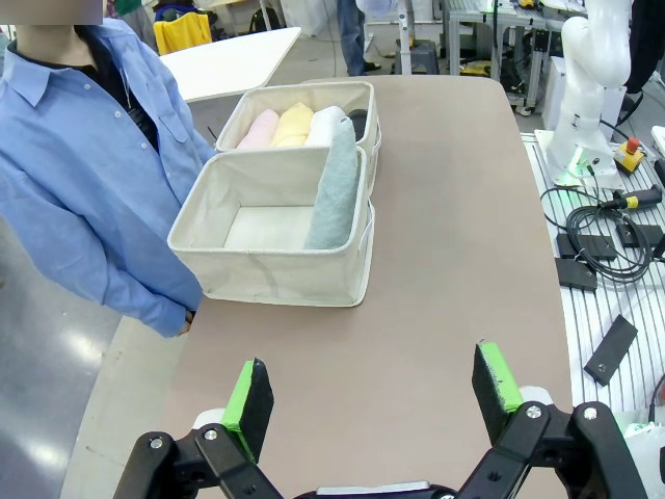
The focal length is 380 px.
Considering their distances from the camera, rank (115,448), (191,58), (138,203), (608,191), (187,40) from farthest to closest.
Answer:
(187,40) → (191,58) → (115,448) → (608,191) → (138,203)

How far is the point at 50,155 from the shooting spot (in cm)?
47.1

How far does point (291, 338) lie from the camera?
21.83 inches

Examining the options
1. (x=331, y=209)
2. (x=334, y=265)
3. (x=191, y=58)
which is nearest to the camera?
(x=334, y=265)

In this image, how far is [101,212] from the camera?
57.9 cm

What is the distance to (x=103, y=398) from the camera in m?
1.423

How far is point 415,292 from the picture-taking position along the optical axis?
0.570 metres

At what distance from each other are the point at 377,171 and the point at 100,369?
1.607 m

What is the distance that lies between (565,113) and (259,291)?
83.3 cm

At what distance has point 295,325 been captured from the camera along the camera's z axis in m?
0.566

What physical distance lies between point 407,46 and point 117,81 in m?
1.925

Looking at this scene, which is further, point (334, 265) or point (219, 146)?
point (219, 146)

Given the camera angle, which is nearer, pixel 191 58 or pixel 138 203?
pixel 138 203

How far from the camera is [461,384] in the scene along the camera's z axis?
1.554ft

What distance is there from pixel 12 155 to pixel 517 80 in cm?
258.6

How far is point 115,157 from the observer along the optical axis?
1.840 feet

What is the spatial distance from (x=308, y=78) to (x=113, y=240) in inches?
109.65

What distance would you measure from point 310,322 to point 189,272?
348 mm

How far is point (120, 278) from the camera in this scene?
0.664 meters

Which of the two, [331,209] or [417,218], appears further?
[417,218]

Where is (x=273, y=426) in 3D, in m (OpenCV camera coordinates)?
(-0.079, 0.236, 0.476)

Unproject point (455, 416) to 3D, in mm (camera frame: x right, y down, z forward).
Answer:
(164, 214, 448)

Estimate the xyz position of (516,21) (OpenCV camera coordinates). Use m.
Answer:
(1.122, -1.408, 1.769)
